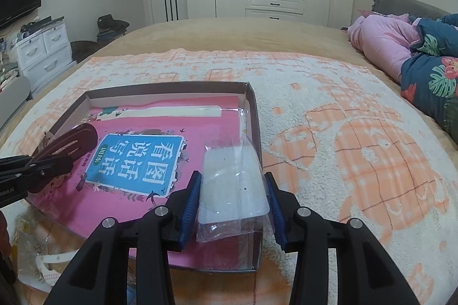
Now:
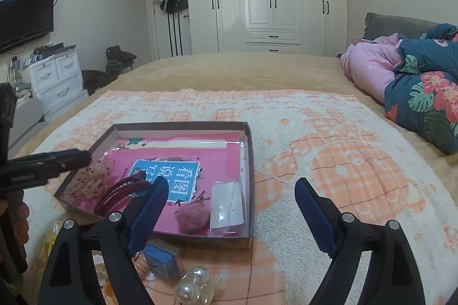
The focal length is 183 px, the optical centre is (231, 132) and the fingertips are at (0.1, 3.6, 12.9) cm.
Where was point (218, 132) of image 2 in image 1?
[210, 95]
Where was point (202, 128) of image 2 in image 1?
[190, 91]
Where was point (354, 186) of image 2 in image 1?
[384, 176]
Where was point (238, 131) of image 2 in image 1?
[237, 95]
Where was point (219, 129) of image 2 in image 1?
[212, 91]
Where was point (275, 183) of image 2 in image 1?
[289, 169]
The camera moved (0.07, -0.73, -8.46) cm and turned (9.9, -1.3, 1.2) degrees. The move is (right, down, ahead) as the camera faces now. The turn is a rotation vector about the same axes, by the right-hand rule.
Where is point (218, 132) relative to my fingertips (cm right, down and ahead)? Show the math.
Same point in image 1: (210, 95)
Lens distortion: small
Without the rotation = (210, 95) rotated by (-9.9, 1.3, -1.2) degrees = (214, 128)
Shift in x = 214 - 218 = -4 px, too small to triangulate
Estimated depth ~ 35.4 cm
Right of the camera ~ -2.7 cm
Down from the camera ~ 0.0 cm
From the fingertips = (right, down, depth) - fingertips = (-2.7, 0.0, 35.4) - (0.1, 3.6, 12.9) = (-2.8, -3.6, 22.5) cm
Is that point where the fingertips would close? no
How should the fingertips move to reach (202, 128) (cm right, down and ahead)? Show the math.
Same point in image 1: (190, 91)
Lens distortion: small
Without the rotation = (190, 91) rotated by (-9.9, 1.3, -1.2) degrees = (195, 124)
Shift in x = 195 - 202 = -7 px, too small to triangulate
Estimated depth ~ 35.3 cm
Right of the camera ~ -5.7 cm
Down from the camera ~ -0.6 cm
From the fingertips = (right, down, depth) - fingertips = (-5.7, -0.6, 35.3) - (0.1, 3.6, 12.9) = (-5.8, -4.2, 22.4) cm
Is that point where the fingertips would close? no
